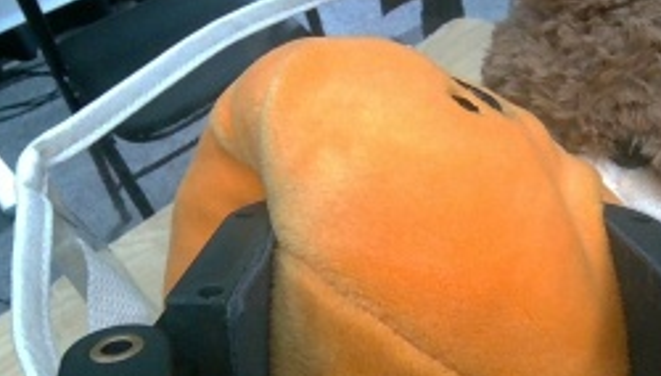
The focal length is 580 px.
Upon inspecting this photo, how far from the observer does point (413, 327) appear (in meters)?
0.077

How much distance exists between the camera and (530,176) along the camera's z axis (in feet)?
0.286

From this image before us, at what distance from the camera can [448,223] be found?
8.1cm

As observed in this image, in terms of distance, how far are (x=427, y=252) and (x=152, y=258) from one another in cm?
38.5

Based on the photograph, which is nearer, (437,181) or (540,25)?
(437,181)

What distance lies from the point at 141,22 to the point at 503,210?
1.107 m

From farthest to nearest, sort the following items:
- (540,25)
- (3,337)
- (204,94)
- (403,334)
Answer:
(204,94), (3,337), (540,25), (403,334)

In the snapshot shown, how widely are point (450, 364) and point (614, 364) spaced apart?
2.8 cm

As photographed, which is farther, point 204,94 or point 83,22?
point 83,22

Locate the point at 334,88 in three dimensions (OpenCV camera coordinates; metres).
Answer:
(0.001, -0.015, 0.091)

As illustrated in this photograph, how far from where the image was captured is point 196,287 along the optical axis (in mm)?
77

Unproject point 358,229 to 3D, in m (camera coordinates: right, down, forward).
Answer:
(0.004, 0.006, 0.081)

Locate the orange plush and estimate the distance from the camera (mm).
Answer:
(419, 305), 77 mm

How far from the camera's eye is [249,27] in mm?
239

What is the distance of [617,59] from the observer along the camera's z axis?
0.512 ft

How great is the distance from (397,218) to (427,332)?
16 millimetres

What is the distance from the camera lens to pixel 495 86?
0.194 meters

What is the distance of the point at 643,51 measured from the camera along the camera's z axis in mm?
152
